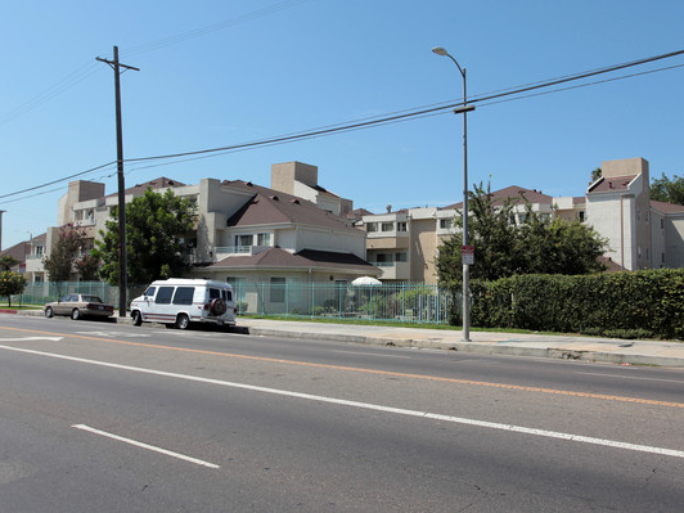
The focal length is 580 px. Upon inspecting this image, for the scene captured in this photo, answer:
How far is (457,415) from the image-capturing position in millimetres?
7229

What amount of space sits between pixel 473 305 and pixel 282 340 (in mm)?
8311

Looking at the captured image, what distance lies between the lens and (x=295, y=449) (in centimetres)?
578

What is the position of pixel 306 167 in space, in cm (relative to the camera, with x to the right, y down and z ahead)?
(-356, -894, 5860)

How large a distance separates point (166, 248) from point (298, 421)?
36.7 metres

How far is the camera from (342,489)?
4.68 meters

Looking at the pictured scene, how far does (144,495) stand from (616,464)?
13.5 feet

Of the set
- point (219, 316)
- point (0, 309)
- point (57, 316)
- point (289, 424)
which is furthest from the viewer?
point (0, 309)

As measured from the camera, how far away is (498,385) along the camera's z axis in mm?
9666

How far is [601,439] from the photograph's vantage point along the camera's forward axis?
6143mm

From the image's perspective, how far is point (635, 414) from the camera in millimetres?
7372

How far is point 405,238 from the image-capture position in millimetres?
55681

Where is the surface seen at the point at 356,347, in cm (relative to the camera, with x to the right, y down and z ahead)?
(45, 274, 1743)

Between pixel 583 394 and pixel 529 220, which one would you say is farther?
pixel 529 220

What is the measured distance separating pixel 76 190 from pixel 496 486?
63.7 metres

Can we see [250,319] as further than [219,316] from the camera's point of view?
Yes

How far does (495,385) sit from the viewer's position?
9.66m

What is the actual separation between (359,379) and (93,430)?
185 inches

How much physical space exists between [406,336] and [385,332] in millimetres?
1754

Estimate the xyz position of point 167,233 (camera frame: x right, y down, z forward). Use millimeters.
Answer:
(-12447, -1654, 41760)

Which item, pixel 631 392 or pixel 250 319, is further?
pixel 250 319

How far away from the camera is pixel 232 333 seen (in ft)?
74.7

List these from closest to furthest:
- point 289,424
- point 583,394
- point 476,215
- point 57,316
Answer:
point 289,424 → point 583,394 → point 476,215 → point 57,316
